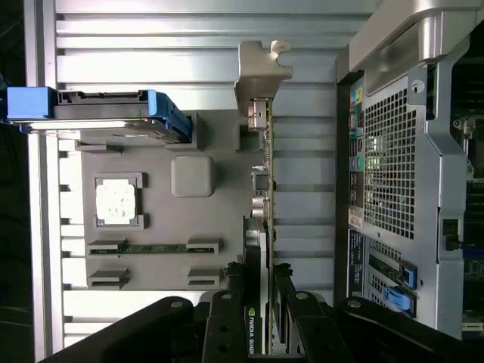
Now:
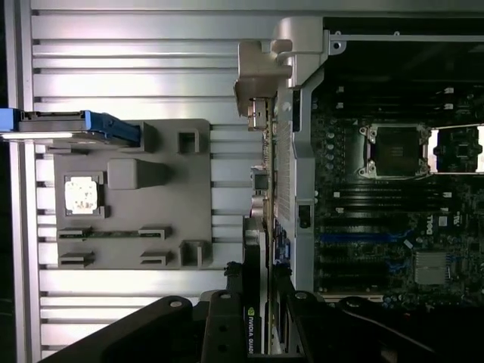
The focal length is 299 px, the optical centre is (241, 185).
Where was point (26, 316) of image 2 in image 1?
[47, 345]
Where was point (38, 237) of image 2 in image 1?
[62, 251]
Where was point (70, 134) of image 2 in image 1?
[123, 122]
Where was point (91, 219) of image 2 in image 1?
[126, 230]
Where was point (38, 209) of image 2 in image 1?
[61, 218]
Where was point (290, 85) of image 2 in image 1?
[426, 57]
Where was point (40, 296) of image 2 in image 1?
[64, 321]
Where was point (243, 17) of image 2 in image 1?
out of view
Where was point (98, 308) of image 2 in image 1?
hidden
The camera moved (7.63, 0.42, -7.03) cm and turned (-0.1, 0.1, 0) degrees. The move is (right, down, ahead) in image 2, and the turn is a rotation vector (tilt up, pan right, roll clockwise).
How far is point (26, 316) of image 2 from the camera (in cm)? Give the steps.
In image 1: (47, 345)
Lens distortion: small
Corrected for the turn = (47, 345) rotated by (0.1, -0.1, 0) degrees = (46, 345)
Shift in y = 345 - 316 = 29 px
Pixels from centre = 345 - 185 = 160 px
Depth = (focal length · move down - pixels from centre · move ahead) / shift = (299 · 0.42 - 160 · (-7.03)) / 29 = (125.58 - (-1124.8)) / 29 = 1250.38 / 29 = 43.1 cm
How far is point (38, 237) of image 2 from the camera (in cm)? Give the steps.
In image 1: (62, 251)
Lens distortion: small
Corrected for the turn = (62, 251) rotated by (0.1, -0.1, 0) degrees = (61, 251)
Shift in x = 61 - 38 = 23 px
Pixels from centre = 61 - 241 = -180 px
Depth = (focal length · move right - pixels from centre · move ahead) / shift = (299 · 7.63 - (-180) · (-7.03)) / 23 = (2281.37 - 1265.4) / 23 = 1015.97 / 23 = 44.2 cm
